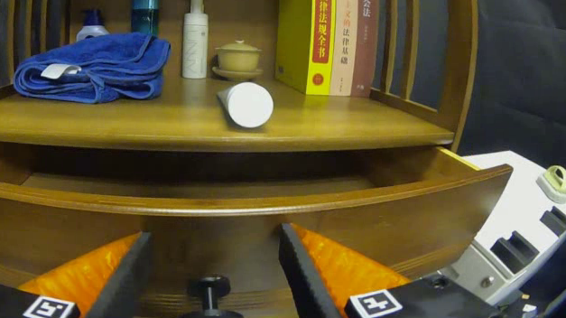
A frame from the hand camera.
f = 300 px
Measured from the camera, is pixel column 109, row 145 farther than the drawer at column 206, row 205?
Yes.

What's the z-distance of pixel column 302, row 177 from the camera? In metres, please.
Around 0.413 m.

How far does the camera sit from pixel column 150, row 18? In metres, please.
0.411 m.

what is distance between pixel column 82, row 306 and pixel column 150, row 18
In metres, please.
Roughly 0.502 m in a straight line.

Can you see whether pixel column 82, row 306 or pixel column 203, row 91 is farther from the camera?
I think pixel column 203, row 91.

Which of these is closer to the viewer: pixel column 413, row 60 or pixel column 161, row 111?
Pixel column 161, row 111.

